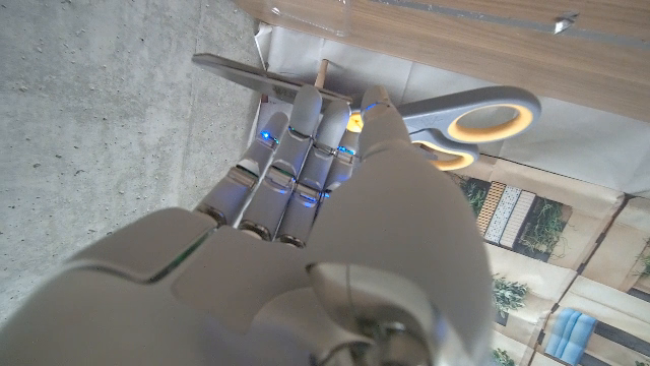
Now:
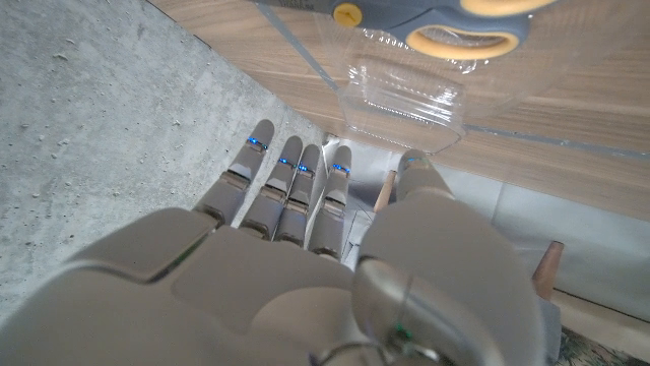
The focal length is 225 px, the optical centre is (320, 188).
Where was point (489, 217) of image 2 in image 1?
[399, 94]
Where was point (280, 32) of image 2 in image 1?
out of view
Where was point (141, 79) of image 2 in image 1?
out of view
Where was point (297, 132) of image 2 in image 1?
[221, 18]
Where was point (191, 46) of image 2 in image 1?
out of view
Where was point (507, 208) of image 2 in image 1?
[413, 85]
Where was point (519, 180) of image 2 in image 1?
[421, 56]
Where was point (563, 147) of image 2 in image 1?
[431, 13]
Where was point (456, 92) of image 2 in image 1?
out of view
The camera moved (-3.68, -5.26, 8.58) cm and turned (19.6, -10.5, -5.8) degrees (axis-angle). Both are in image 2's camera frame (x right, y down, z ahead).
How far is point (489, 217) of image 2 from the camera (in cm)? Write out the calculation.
In image 1: (399, 94)
Lens distortion: small, but non-square pixels can throw off triangulation
Estimated depth ≈ 48.1 cm
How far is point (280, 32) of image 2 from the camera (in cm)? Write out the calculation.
In image 1: out of view, so can't triangulate
Estimated depth ≈ 25.4 cm
